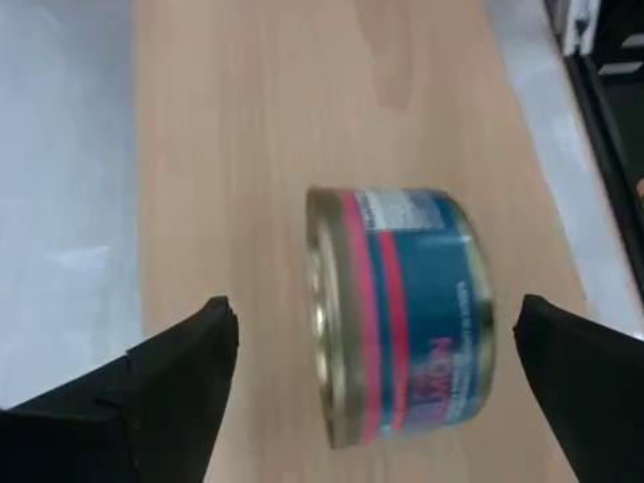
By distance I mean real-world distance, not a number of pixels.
Euclidean the spot at (x=86, y=252)–the spot at (x=218, y=91) ... 11.7 cm.
larger camera distance the spot at (x=172, y=117) or the spot at (x=511, y=442) ... The spot at (x=172, y=117).
measured distance the spot at (x=545, y=370) to the spot at (x=511, y=442) ... 10.1 cm.
measured depth of the spot at (x=533, y=42) ... 27.8 cm.
